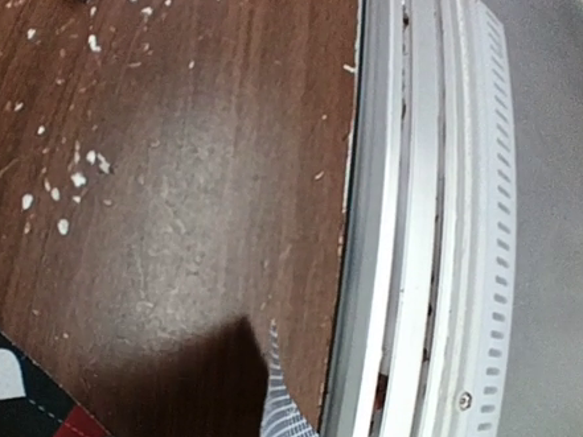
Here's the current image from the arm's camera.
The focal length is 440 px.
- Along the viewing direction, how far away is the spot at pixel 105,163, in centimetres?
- 12.8cm
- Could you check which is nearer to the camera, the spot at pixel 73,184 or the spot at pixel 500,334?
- the spot at pixel 73,184
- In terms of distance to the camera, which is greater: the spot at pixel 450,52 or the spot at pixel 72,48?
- the spot at pixel 450,52
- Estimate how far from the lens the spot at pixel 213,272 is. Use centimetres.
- 14.4cm
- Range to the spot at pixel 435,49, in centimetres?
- 24.4cm
